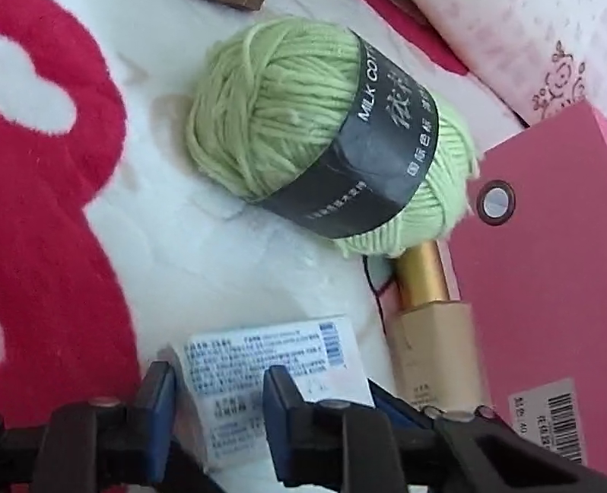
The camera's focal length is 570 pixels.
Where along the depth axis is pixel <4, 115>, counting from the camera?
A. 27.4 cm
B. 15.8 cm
B. 15.8 cm
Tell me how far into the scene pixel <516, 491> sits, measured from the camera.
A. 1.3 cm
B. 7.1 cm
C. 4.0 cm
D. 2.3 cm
B. 7.1 cm
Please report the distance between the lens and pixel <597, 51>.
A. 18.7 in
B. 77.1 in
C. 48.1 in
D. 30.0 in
A. 18.7 in
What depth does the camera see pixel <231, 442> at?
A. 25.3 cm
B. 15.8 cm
B. 15.8 cm
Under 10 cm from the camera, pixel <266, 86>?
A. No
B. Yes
A. No
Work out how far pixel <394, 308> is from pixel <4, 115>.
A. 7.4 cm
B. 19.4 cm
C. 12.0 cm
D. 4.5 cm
B. 19.4 cm
